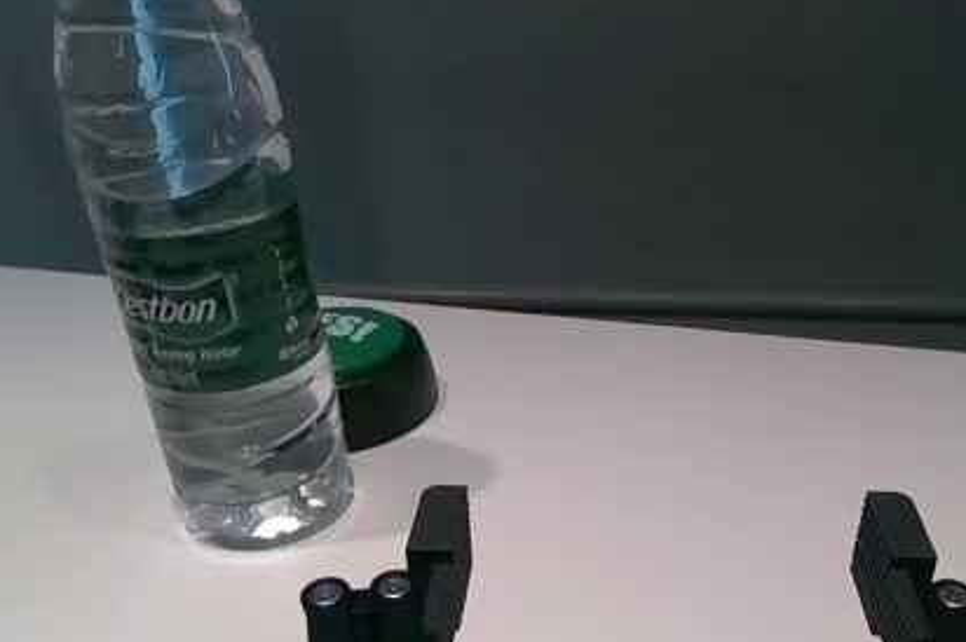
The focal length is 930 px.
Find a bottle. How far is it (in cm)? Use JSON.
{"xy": [179, 151], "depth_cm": 25.7}
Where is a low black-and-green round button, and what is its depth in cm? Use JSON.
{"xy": [381, 362], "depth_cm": 38.6}
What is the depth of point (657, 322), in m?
0.85
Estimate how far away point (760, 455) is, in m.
0.38
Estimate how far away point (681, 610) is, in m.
0.30
